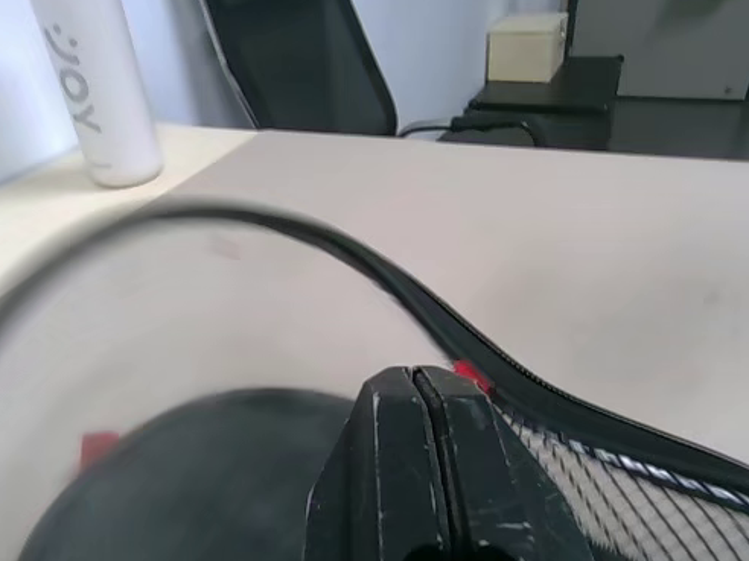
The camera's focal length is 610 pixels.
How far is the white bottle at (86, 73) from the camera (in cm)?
61.8
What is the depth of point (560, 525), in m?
0.063
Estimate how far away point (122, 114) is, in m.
0.634
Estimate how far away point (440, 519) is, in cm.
6.2
